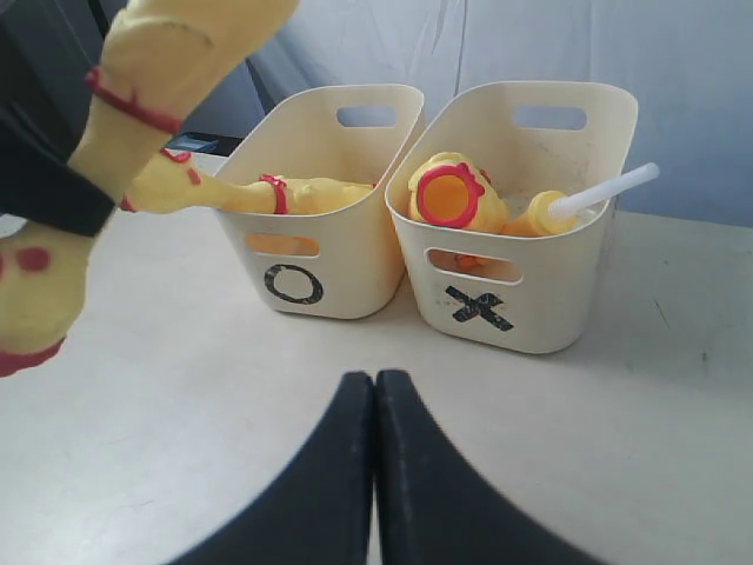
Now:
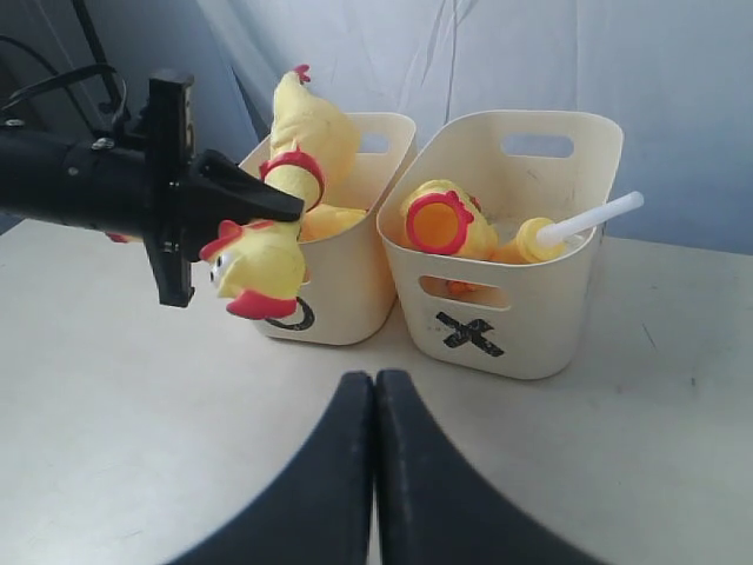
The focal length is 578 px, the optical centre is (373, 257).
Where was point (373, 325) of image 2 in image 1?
[382, 299]
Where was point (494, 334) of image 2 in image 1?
[504, 308]
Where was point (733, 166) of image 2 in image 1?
[750, 138]
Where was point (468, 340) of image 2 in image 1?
[478, 314]
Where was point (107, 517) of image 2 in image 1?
[119, 486]
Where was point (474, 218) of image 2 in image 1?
[485, 191]
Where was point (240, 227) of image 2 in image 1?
moved
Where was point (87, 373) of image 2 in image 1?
[98, 346]
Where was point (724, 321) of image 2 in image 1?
[737, 296]
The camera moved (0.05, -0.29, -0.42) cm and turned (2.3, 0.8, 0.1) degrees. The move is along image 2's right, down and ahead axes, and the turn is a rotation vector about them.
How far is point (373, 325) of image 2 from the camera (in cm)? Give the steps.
Same point in image 1: (382, 299)
Lens distortion: small
With the camera's turn undone = (382, 299) rotated by (-2.3, -0.8, -0.1) degrees = (374, 322)
Shift in y = 322 - 325 = -3 px, too small to triangulate
Depth ≈ 57.8 cm
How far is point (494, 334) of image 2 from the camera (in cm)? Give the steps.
Same point in image 1: (504, 308)
Lens distortion: small
With the camera's turn undone = (504, 308) rotated by (-2.3, -0.8, -0.1) degrees = (496, 331)
Shift in y = 331 - 334 = -3 px, too small to triangulate
Depth ≈ 48.2 cm
